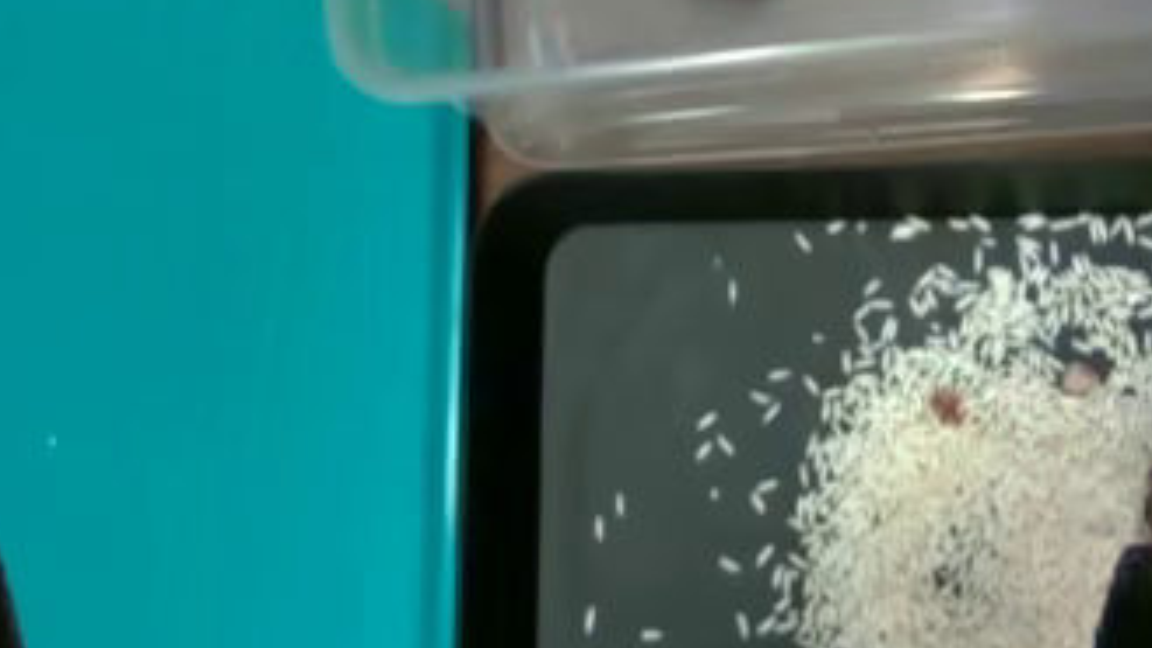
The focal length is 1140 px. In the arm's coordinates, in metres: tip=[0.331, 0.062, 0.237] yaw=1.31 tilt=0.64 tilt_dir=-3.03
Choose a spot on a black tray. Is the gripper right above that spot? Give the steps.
Black tray: at (618, 348)
Where the gripper would land: (777, 446)
Offset right in the image ≈ -0.047 m
Offset up in the image ≈ 0.028 m
Image right, in the arm's axes = (cos(yaw), sin(yaw)) = (cos(1.31), sin(1.31)) = (0.258, 0.966)
Image up, in the arm's axes = (-sin(yaw), cos(yaw)) = (-0.966, 0.258)
Move = offset right × image right + offset up × image up = -0.047 × (0.258, 0.966) + 0.028 × (-0.966, 0.258) = (-0.039, -0.038) m
New position = tip + move = (0.331, 0.062) + (-0.039, -0.038) = (0.292, 0.024) m
Length of the move = √((-0.039)² + (-0.038)²) = 0.054 m
Lined up (within 0.02 m)? 0.054 ≥ 0.02, so no
